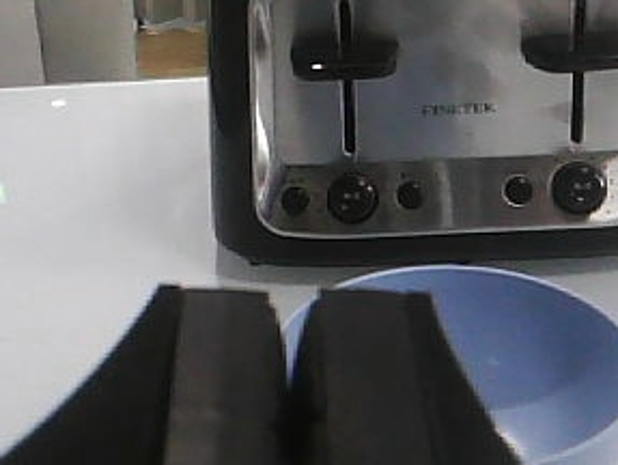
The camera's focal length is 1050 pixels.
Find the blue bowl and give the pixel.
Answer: <520, 369>
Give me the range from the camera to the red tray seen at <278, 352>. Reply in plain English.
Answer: I can't tell, because I don't see any red tray.
